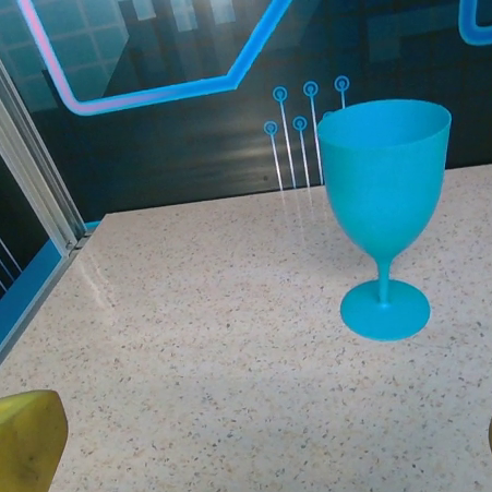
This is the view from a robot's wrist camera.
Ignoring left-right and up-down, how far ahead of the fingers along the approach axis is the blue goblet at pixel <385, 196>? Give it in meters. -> 0.182 m
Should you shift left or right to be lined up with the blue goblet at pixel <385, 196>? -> Right
